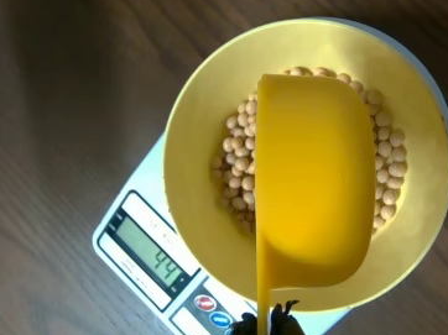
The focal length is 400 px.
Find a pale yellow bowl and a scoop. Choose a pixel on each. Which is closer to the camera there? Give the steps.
Pale yellow bowl: at (338, 45), depth ≈ 16.0 cm
Scoop: at (313, 231), depth ≈ 9.7 cm
Comparison: 9.7 < 16.0
Closer to the camera: scoop
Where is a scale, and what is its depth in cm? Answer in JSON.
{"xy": [137, 242], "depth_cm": 26.4}
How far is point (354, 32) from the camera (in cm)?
14.8
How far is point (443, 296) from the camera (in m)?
0.233
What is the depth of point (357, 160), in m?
0.100
